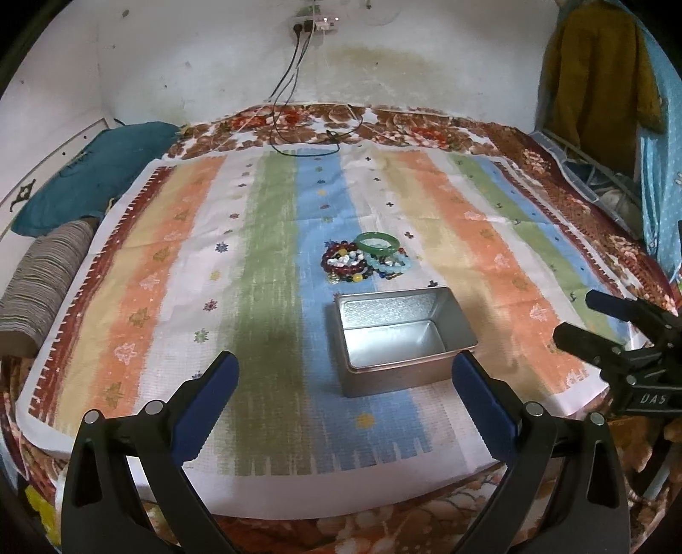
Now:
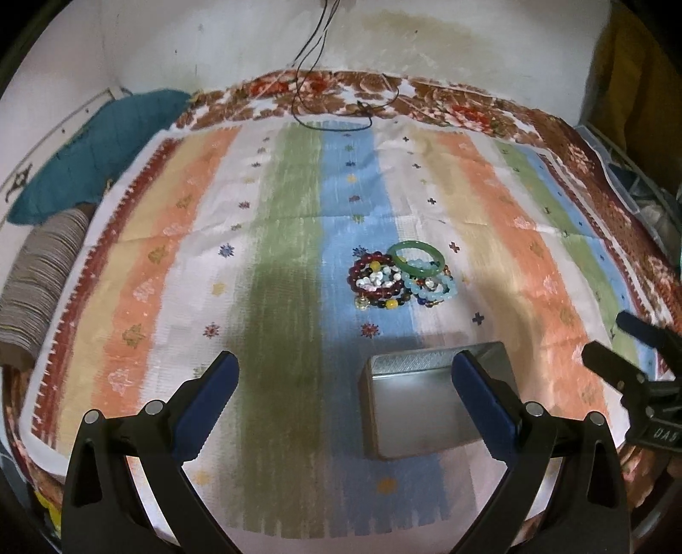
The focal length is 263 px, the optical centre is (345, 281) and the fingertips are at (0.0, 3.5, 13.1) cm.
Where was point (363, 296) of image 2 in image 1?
[333, 273]
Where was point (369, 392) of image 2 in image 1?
[342, 342]
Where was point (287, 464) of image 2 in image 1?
[275, 403]
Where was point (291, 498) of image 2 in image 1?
[279, 434]
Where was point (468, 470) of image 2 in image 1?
[441, 406]
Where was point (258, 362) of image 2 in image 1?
[249, 323]
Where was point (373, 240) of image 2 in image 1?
[340, 234]
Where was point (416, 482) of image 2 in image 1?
[392, 415]
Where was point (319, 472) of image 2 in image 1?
[303, 409]
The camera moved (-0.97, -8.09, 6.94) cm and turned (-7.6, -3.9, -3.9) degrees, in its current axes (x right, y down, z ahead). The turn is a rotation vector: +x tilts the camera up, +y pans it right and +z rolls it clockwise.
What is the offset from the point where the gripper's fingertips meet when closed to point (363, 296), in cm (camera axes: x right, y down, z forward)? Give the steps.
Same point in image 1: (333, 273)
Lens distortion: small
Without the rotation = (333, 273) rotated by (7.6, 3.9, 3.9) degrees = (353, 238)
Shift in y = 238 - 296 = -58 px
Pixels from centre = 238 - 281 = -43 px
Depth = (focal length · move down - pixels from centre · move ahead) / shift = (263 · (-8.09) - (-43) · 6.94) / (-58) = (-2127.67 - (-298.42)) / (-58) = -1829.25 / (-58) = 31.5 cm
Right of the camera = (x - centre x) · depth / focal length = (363 - 345) · 31.5 / 263 = 2.2 cm
Down from the camera = (y - centre y) · depth / focal length = (296 - 281) · 31.5 / 263 = 1.8 cm
Offset = (right, down, depth) - fingertips = (2.2, 1.8, 31.5) - (0.0, 3.5, 13.1) = (2.2, -1.7, 18.4) cm
If I closed now, would that point be between the fingertips? no
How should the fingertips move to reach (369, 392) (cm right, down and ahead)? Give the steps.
Same point in image 1: (342, 342)
Lens distortion: too large to triangulate
Depth ≈ 20.2 cm
Right of the camera ≈ 2.0 cm
Down from the camera ≈ 9.1 cm
Offset = (right, down, depth) - fingertips = (2.0, 9.1, 20.2) - (0.0, 3.5, 13.1) = (2.0, 5.6, 7.1) cm
If I closed now, would that point be between the fingertips? no
